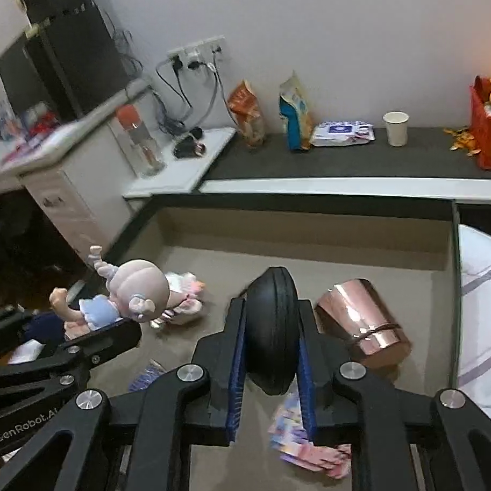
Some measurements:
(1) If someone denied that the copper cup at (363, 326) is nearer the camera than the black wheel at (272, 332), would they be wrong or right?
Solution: right
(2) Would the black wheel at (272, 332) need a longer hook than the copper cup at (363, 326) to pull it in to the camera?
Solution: no
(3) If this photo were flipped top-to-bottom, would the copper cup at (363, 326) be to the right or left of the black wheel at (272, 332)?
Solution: right
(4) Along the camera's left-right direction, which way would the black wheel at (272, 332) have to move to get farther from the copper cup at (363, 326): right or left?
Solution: left
